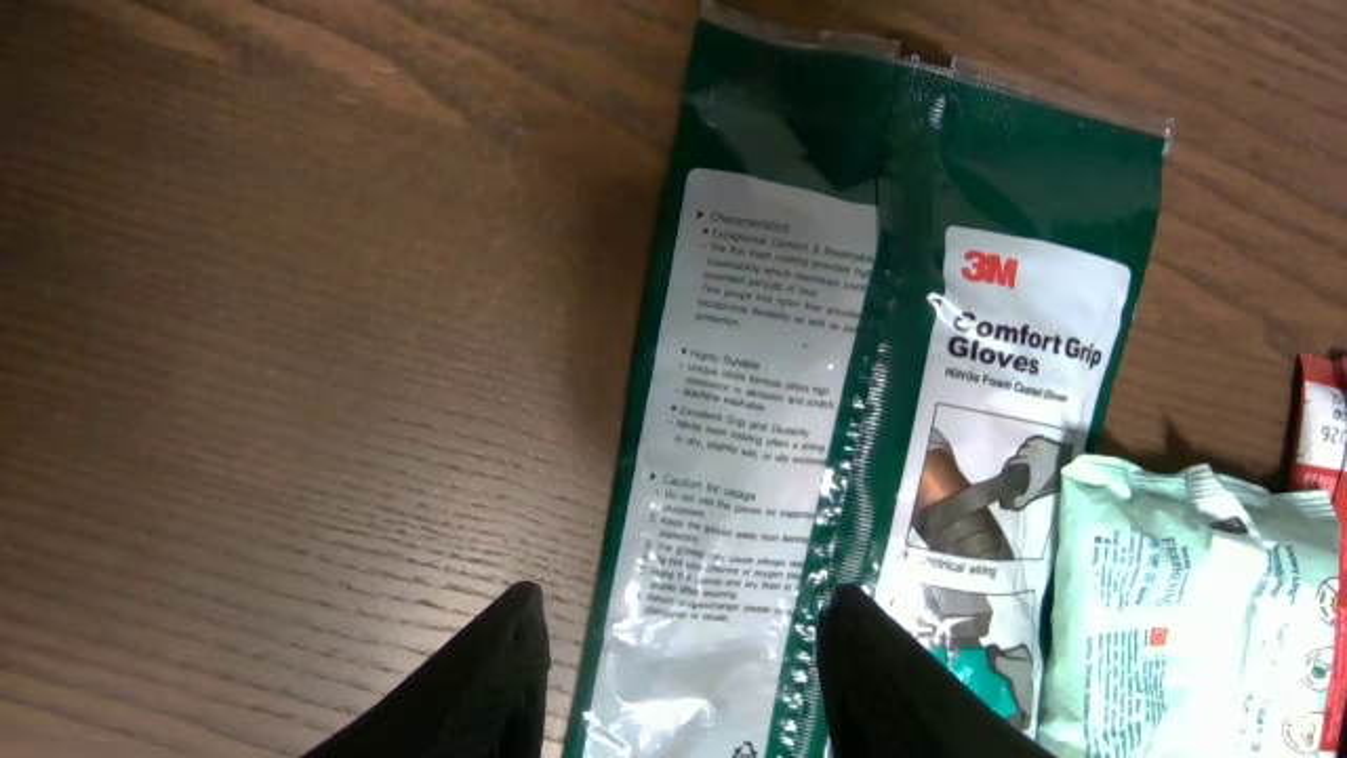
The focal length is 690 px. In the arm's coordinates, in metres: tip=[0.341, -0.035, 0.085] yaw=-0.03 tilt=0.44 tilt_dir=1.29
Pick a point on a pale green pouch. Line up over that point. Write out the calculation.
Pale green pouch: at (1194, 601)
Where the gripper would land: (635, 497)
Offset right in the image: about 0.150 m
Offset up in the image: about -0.027 m
Image right, in the arm's axes = (cos(yaw), sin(yaw)) = (cos(-0.03), sin(-0.03)) = (1.000, -0.030)
Image up, in the arm's axes = (-sin(yaw), cos(yaw)) = (0.030, 1.000)
Move = offset right * image right + offset up * image up = 0.150 * (1.000, -0.030) + (-0.027) * (0.030, 1.000) = (0.149, -0.032) m
New position = tip + move = (0.341, -0.035) + (0.149, -0.032) = (0.490, -0.067) m
Distance to move = sqrt(0.149^2 + (-0.032)^2) = 0.152 m
Lined up to begin with (within 0.02 m)? 0.152 >= 0.02, so no
